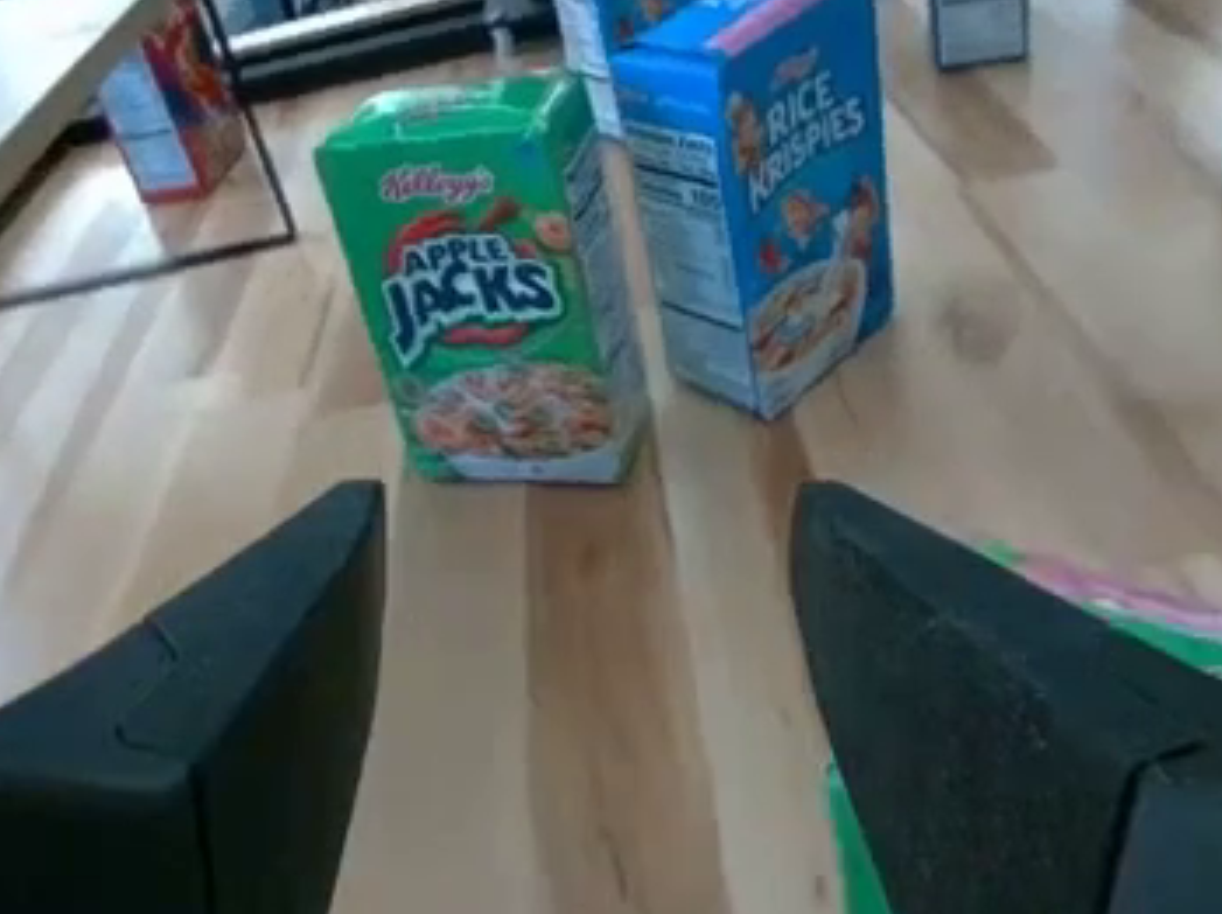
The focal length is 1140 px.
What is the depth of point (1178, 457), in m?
0.307
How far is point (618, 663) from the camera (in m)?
0.299
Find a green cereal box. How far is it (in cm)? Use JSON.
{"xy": [467, 190], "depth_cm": 30.8}
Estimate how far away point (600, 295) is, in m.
0.327
